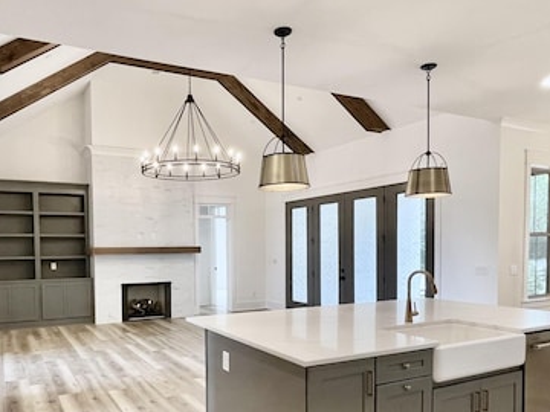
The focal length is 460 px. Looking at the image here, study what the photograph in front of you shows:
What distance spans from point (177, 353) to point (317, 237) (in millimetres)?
3924

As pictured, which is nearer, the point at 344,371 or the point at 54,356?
the point at 344,371

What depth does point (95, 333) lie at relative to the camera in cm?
678

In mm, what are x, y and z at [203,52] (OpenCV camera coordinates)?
(-579, -1179, 3721)

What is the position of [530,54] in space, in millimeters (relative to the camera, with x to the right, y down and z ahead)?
(1959, -1145, 4043)

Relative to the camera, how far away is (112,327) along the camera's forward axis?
24.1ft

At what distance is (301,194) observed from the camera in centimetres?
906

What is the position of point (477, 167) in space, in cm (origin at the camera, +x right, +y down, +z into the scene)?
(244, -43, 609)

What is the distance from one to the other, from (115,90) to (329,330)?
6919 mm

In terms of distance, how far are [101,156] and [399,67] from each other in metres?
5.59

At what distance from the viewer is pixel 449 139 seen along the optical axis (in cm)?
647

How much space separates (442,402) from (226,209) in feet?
24.9

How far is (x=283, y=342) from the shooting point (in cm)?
236

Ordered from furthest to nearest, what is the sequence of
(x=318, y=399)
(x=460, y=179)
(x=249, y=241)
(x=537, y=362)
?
(x=249, y=241) → (x=460, y=179) → (x=537, y=362) → (x=318, y=399)

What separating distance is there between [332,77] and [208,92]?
5.13 meters

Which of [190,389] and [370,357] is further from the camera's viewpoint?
[190,389]

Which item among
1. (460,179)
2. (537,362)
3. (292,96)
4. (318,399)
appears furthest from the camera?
(292,96)

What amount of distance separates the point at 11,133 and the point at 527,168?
7.79 metres

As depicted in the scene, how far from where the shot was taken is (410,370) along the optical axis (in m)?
2.44

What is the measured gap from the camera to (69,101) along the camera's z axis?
8.29m

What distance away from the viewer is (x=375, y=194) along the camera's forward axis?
7.51 meters

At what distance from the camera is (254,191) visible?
10.1 m

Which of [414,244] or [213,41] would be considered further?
[414,244]
